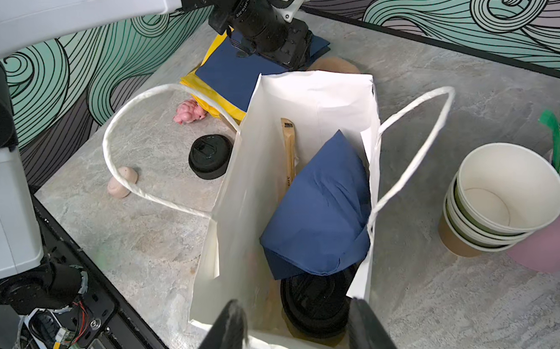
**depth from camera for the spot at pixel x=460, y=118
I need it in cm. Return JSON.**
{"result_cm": 49.5}

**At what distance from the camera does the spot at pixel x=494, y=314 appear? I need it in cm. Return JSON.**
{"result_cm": 37.0}

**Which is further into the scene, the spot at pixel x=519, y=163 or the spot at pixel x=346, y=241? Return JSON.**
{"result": "spot at pixel x=519, y=163"}

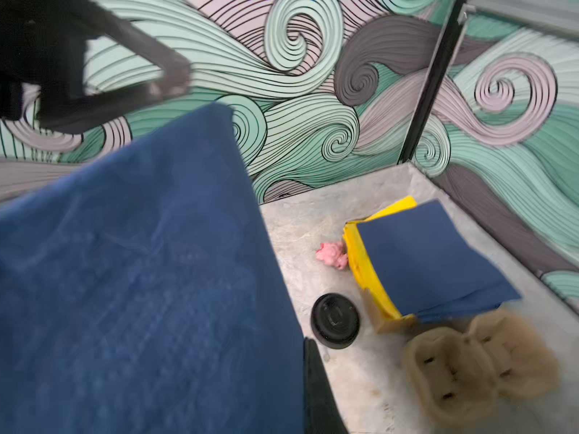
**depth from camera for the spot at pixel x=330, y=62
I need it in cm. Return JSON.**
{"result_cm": 51.8}

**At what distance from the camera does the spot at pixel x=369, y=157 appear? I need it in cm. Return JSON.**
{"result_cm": 75.6}

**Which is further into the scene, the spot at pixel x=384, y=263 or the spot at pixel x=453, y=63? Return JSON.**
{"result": "spot at pixel x=453, y=63"}

